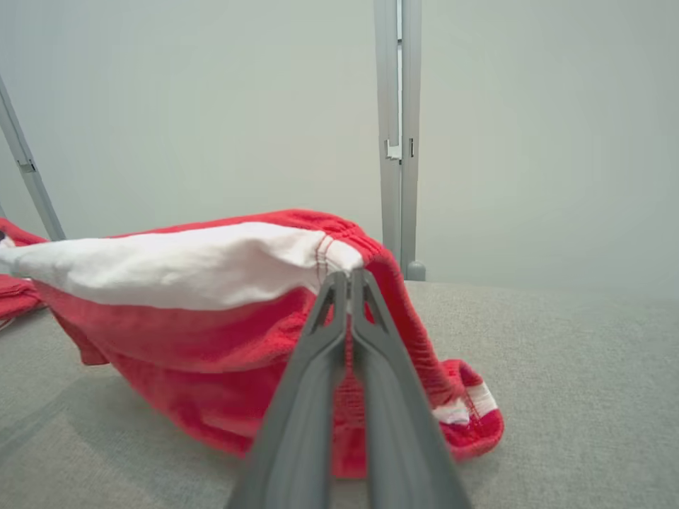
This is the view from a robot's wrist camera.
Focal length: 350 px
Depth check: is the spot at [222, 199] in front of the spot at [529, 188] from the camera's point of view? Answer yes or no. no
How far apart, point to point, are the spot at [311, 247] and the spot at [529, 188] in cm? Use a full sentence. From the spot at [311, 247] to the spot at [529, 188] it is 64.1 centimeters.
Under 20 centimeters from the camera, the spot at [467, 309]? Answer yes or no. no
